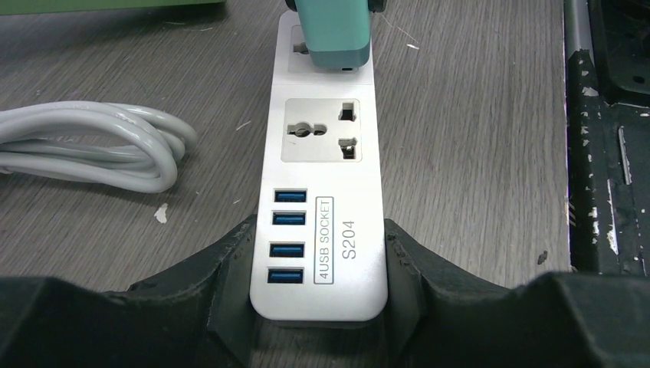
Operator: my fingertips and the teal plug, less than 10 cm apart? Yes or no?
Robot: Yes.
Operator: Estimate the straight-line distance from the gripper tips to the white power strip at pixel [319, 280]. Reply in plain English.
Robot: Straight-line range from the fingertips to the white power strip: 3.6 cm.
